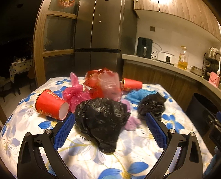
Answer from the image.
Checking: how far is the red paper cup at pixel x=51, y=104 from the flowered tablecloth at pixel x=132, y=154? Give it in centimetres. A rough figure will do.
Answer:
roughly 22 centimetres
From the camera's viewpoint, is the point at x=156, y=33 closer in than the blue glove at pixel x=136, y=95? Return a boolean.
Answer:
false
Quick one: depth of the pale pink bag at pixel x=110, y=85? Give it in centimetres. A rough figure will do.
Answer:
Somewhere near 21 centimetres.
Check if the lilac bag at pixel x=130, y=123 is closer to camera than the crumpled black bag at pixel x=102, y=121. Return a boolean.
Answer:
false
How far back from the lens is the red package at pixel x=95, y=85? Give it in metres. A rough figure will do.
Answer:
Roughly 0.22 metres from the viewpoint.
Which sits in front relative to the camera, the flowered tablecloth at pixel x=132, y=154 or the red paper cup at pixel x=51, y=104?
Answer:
Going with the flowered tablecloth.
